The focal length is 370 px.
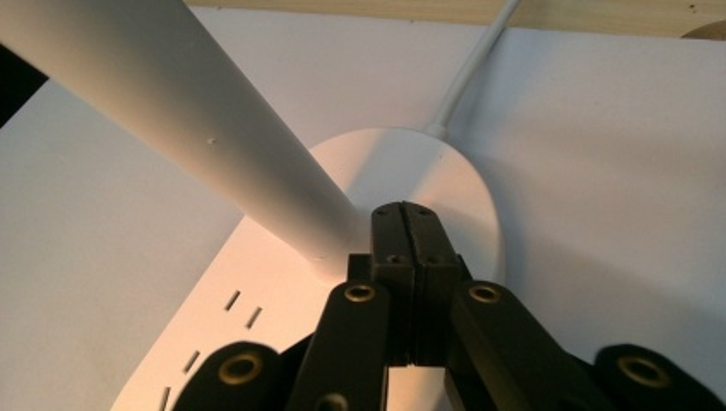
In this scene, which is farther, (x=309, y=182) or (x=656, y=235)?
(x=656, y=235)

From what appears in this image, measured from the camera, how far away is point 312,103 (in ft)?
0.703

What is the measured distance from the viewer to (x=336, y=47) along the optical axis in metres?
0.231

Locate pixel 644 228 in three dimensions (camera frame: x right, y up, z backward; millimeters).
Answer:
(93, -8, -121)

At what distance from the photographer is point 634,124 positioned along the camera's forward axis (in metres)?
0.138

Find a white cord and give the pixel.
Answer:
(475, 67)

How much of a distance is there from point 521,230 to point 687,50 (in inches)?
3.79

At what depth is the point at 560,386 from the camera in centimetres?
4.7

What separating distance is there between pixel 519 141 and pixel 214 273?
13.3 cm

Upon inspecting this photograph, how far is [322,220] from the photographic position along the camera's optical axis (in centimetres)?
9.8

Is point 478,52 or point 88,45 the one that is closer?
point 88,45

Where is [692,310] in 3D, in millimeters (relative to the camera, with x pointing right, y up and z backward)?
(96, -31, -107)

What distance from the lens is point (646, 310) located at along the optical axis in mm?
111

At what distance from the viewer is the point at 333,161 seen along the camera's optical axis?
5.74 inches

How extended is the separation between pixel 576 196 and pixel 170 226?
0.204m

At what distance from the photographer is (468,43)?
190mm

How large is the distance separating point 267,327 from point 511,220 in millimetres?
95
